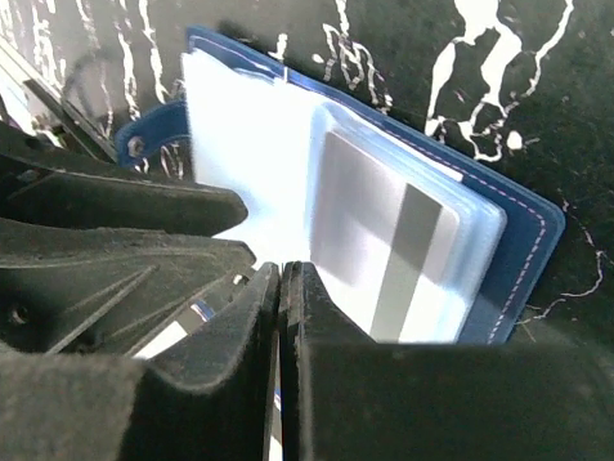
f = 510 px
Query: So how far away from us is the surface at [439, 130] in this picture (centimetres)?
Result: 14.3 centimetres.
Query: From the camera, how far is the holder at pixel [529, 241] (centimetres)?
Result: Estimated at 13.1 centimetres.
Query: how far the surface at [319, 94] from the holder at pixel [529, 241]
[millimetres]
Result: Roughly 80 millimetres in a straight line.
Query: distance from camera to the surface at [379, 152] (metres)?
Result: About 0.151 metres.
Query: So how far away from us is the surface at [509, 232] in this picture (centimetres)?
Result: About 13.5 centimetres.
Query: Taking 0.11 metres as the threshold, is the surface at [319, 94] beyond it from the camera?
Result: Yes.
